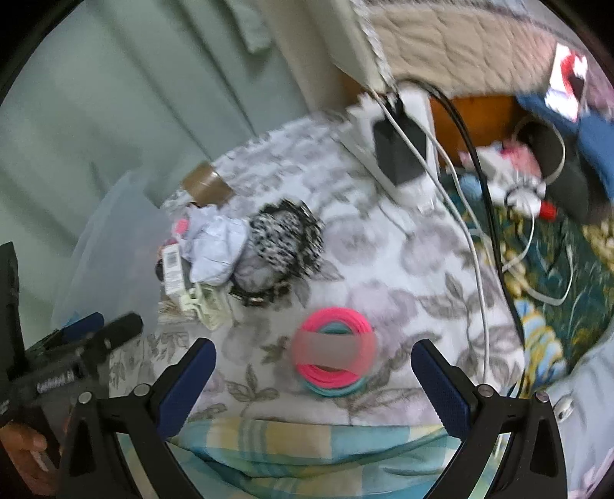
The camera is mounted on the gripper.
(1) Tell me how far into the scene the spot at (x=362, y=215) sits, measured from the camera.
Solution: 240mm
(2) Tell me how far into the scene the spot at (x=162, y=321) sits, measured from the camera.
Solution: 296mm
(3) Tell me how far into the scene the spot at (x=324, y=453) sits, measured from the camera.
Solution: 137mm
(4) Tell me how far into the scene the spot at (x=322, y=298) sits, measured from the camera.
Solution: 214mm
